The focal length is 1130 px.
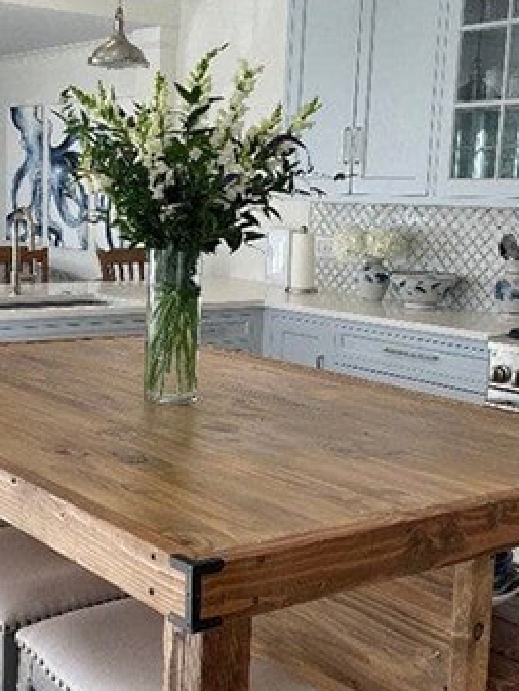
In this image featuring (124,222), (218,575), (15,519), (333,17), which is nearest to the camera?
(218,575)

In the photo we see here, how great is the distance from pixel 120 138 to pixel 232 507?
0.87 m

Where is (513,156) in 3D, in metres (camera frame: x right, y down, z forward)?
(0.96, -0.70, 4.38)

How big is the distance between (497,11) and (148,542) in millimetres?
3535

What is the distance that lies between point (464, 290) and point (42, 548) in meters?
3.07

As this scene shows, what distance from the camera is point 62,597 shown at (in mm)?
2109

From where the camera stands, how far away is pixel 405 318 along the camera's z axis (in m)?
4.53

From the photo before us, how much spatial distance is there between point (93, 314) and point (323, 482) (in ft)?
9.39

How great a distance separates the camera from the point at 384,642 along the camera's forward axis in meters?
1.92

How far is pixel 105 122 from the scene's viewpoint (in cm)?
216

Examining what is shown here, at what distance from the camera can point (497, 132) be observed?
4.44 meters

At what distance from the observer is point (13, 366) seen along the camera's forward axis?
2735mm

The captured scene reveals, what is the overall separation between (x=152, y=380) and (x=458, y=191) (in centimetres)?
253

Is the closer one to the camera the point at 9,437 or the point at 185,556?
the point at 185,556

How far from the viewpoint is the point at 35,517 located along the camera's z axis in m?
1.66

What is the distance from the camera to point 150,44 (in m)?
6.64

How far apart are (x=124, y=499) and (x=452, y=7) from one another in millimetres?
3483

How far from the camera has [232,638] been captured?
1455mm

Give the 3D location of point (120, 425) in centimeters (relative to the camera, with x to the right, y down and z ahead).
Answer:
(-26, 15, 212)

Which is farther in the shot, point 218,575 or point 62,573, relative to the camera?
point 62,573

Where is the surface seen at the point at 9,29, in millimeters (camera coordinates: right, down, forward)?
(-1591, -1996, 7311)

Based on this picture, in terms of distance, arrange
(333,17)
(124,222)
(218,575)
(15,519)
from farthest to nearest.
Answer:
1. (333,17)
2. (124,222)
3. (15,519)
4. (218,575)

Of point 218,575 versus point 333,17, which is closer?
point 218,575
